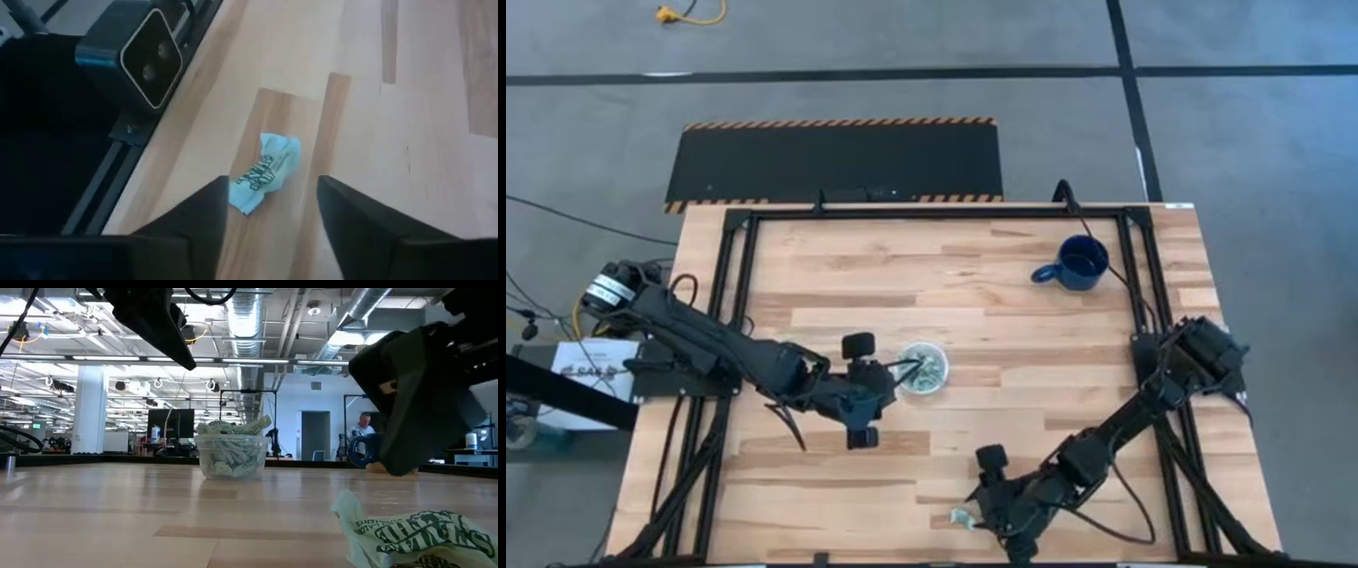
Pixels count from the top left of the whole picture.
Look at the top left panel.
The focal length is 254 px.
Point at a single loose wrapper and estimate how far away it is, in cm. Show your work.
Position in the image: (264, 174)
Endpoints: (239, 210), (289, 136)
Apparent size = √((289 − 239)² + (210 − 136)²) = 89 px
True size ≈ 4.8 cm
Depth = focal length × true size / apparent size = 254 × 4.8 / 89 = 13.7 cm
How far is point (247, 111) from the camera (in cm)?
16.4
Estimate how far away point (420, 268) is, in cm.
5.2
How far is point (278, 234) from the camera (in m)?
0.129
